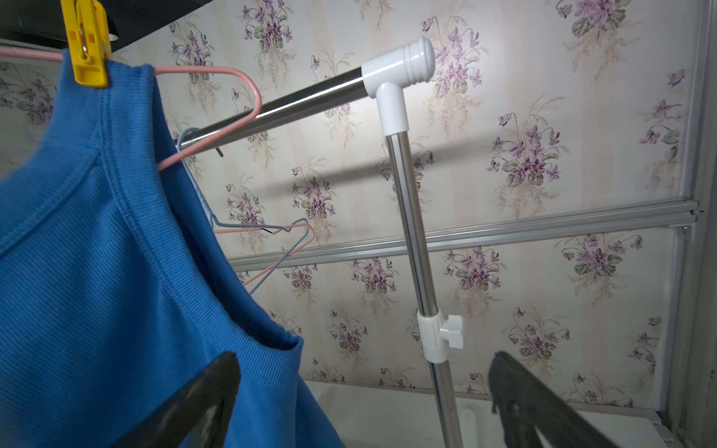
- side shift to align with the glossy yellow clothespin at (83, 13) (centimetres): 15 to the left
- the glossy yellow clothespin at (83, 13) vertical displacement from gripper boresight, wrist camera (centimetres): 12 up
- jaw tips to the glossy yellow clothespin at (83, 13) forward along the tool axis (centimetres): 11
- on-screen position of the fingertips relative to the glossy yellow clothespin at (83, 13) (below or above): below
